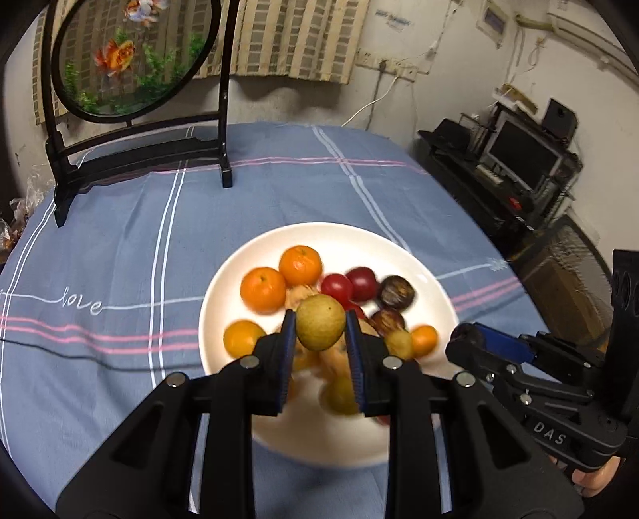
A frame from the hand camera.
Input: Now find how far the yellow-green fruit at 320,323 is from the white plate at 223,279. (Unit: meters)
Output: Approx. 0.143 m
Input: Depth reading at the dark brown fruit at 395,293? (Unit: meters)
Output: Approx. 0.248 m
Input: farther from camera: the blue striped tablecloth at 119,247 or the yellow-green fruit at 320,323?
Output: The blue striped tablecloth
